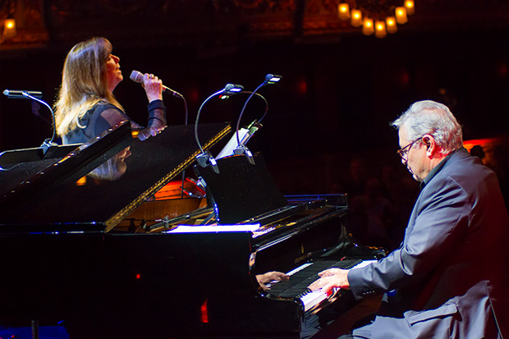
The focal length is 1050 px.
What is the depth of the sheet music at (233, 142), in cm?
502.0
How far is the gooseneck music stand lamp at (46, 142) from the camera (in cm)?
519.9
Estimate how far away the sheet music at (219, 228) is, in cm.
341.0
